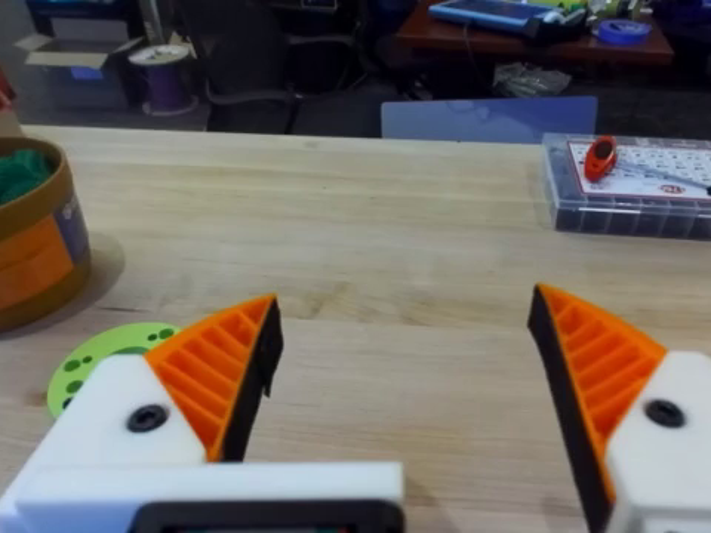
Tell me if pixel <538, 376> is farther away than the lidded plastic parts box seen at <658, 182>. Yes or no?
no

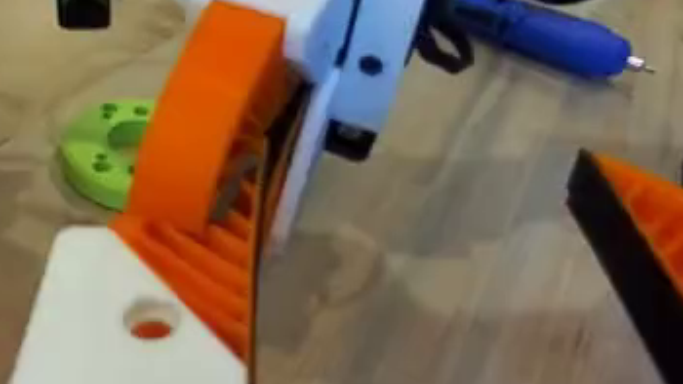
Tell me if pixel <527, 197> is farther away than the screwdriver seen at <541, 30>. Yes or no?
no

